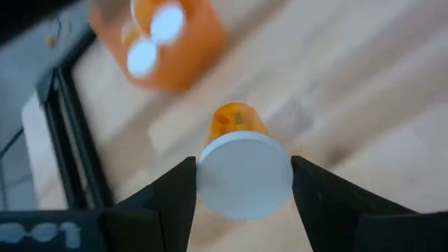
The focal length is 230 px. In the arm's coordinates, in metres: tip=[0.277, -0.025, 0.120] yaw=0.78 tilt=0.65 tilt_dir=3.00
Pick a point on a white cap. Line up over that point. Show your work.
White cap: at (245, 175)
Where the gripper would land: (246, 167)
Error right in the picture ≈ 0.001 m
Error up in the picture ≈ -0.004 m
Picture right, in the arm's axes = (cos(yaw), sin(yaw)) = (cos(0.78), sin(0.78)) = (0.711, 0.703)
Picture up, in the arm's axes = (-sin(yaw), cos(yaw)) = (-0.703, 0.711)
Move = error right · picture right + error up · picture up = 0.001 · (0.711, 0.703) + (-0.004) · (-0.703, 0.711) = (0.004, -0.002) m
Goal = tip + move = (0.277, -0.025) + (0.004, -0.002) = (0.281, -0.027) m
Length of the move = √(0.004² + (-0.002)²) = 0.004 m
Lined up before the move (within 0.02 m)? 0.004 < 0.02, so yes
